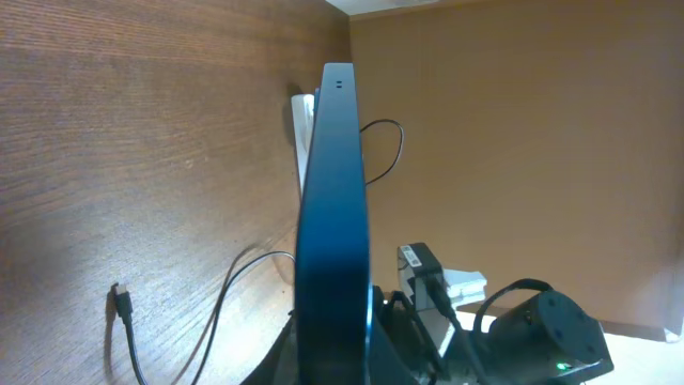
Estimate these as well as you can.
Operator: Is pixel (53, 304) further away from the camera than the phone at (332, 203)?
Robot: yep
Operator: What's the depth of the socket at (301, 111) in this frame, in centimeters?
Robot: ~59.6 centimeters
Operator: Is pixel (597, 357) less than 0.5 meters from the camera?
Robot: yep
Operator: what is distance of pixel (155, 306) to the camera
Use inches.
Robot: ~12.8 inches
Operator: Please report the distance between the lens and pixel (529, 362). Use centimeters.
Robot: ~26.1 centimeters
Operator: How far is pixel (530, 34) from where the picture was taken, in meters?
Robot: ~0.802 meters
